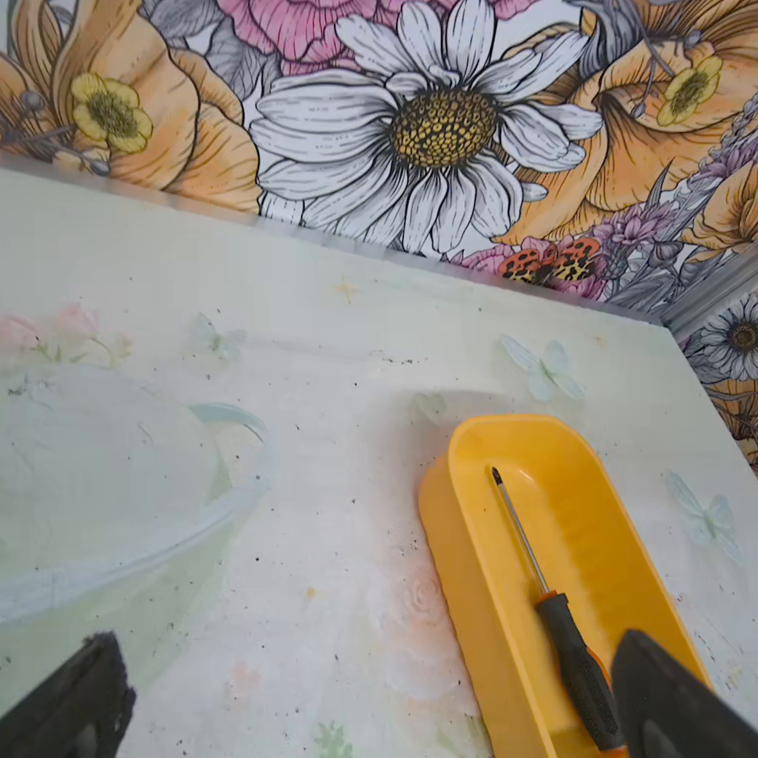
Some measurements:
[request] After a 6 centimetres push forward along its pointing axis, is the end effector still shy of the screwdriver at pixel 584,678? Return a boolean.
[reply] True
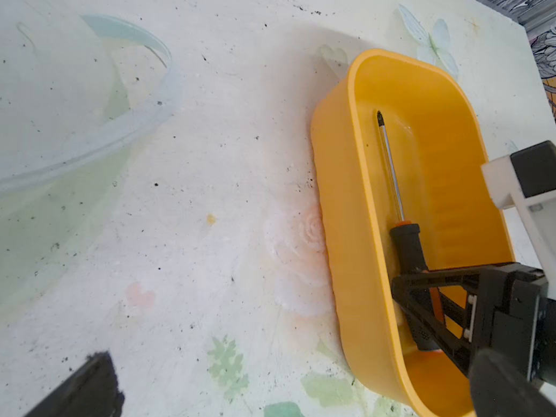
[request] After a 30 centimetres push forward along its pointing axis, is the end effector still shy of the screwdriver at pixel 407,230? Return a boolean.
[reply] False
